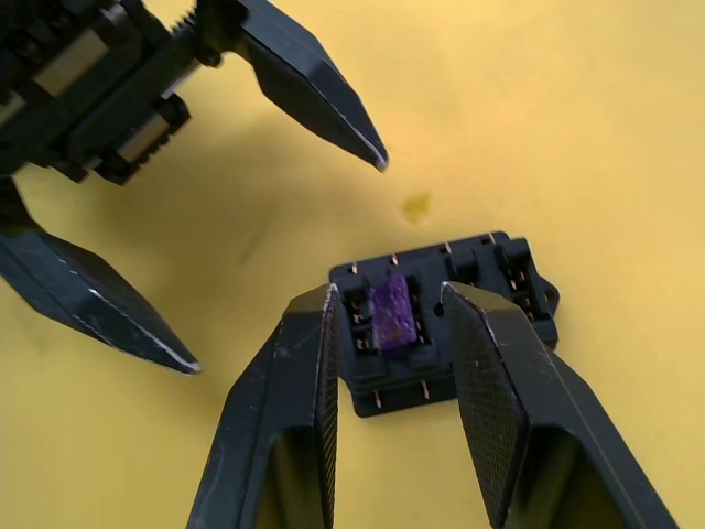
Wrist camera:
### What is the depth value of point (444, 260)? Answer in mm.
Approximately 145mm.

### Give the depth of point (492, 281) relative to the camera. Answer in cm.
Approximately 14.0cm.

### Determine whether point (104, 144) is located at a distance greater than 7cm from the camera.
Yes.

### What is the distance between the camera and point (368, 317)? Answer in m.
Approximately 0.142m.

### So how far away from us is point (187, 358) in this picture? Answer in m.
Approximately 0.109m.

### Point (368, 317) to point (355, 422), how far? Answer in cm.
Approximately 3.5cm.

